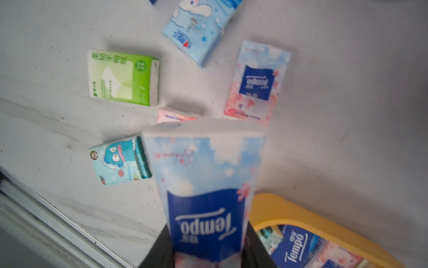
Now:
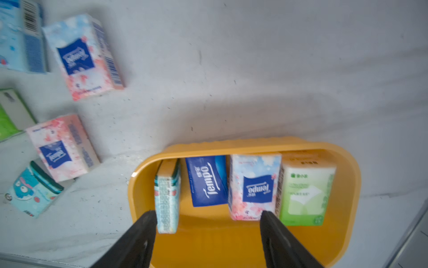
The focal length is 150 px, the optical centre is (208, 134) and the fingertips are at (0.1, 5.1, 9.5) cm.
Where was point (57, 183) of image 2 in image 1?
[149, 169]
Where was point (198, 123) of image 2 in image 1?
[303, 186]
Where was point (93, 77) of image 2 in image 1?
[259, 107]
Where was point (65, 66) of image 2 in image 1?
[242, 84]
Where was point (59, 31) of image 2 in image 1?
[259, 53]
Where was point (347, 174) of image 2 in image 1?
out of view
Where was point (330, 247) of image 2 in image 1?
out of view
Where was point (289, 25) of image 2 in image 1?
out of view
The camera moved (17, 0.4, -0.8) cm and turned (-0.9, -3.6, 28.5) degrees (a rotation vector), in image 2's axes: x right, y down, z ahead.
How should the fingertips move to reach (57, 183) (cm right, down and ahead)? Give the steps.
In image 1: (149, 169)
Lens distortion: small
Corrected for the turn = (149, 169) rotated by (0.9, 3.6, -28.5) degrees = (182, 187)
Shift in x = 182 − 57 = 125 px
Pixels from centre = 182 − 208 = -26 px
Depth = (focal length × move right − pixels from centre × move ahead) / shift = (150 × 17 − (-26) × (-0.8)) / 125 = (2550 − 20.8) / 125 = 2529.2 / 125 = 20.2 cm
Right of the camera ≈ -20.3 cm
Down from the camera ≈ 6.2 cm
From the fingertips = (right, down, depth) − fingertips = (-20.3, 6.2, 20.2) − (0.1, 5.1, 9.5) = (-20.4, 1.1, 10.7) cm
Would the fingertips close on that exact spot? no
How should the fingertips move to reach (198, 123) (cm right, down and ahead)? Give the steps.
In image 1: (303, 186)
Lens distortion: small
Corrected for the turn = (303, 186) rotated by (0.9, 3.6, -28.5) degrees = (330, 130)
Shift in x = 330 − 198 = 132 px
Pixels from centre = 330 − 208 = 122 px
Depth = (focal length × move right − pixels from centre × move ahead) / shift = (150 × 17 − 122 × (-0.8)) / 132 = (2550 − (-97.6)) / 132 = 2647.6 / 132 = 20.1 cm
Right of the camera = (x − centre x) × depth / focal length = (198 − 208) × 20.1 / 150 = -1.3 cm
Down from the camera = (y − centre y) × depth / focal length = (123 − 134) × 20.1 / 150 = -1.5 cm
From the fingertips = (right, down, depth) − fingertips = (-1.3, -1.5, 20.1) − (0.1, 5.1, 9.5) = (-1.4, -6.6, 10.6) cm
Would the fingertips close on that exact spot? no
